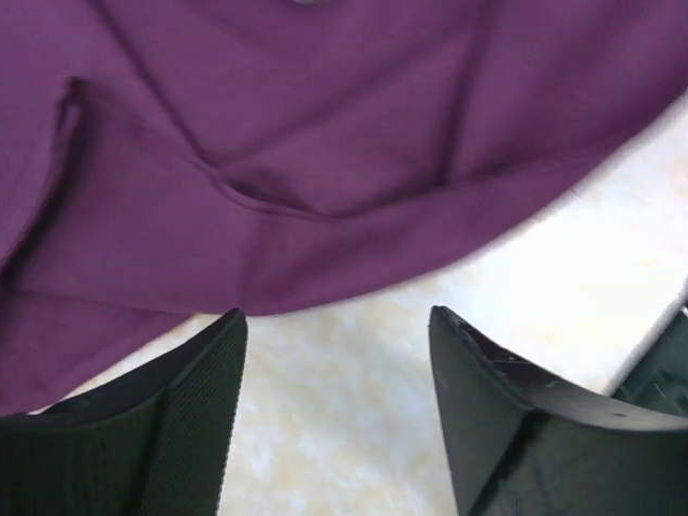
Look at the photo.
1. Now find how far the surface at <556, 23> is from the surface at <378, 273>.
173 millimeters.
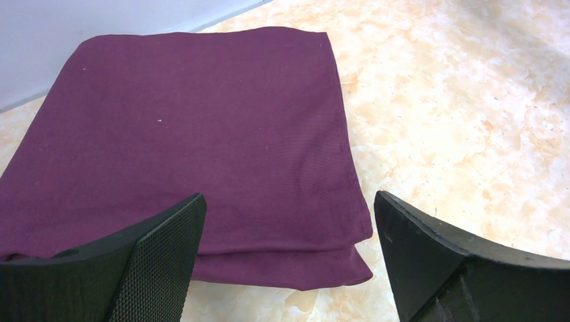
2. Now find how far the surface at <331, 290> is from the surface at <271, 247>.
106 millimeters.
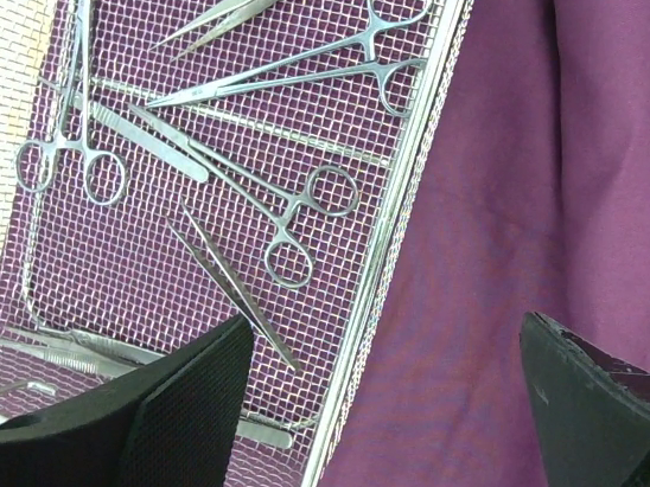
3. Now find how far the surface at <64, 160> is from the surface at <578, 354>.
314 millimeters.
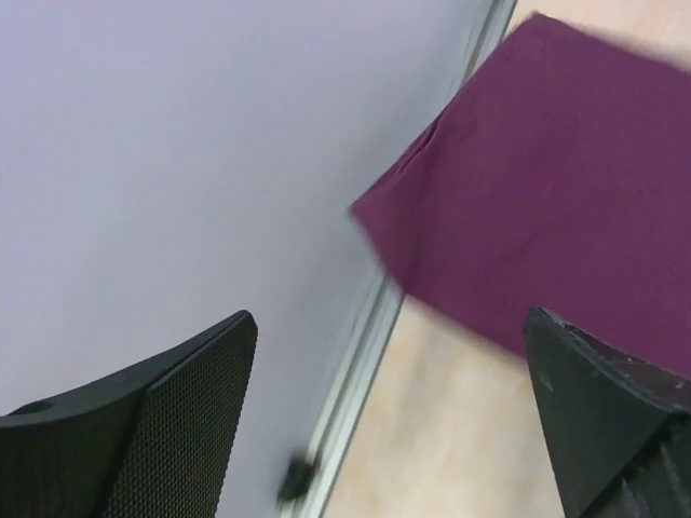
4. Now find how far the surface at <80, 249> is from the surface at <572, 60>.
402 millimeters.
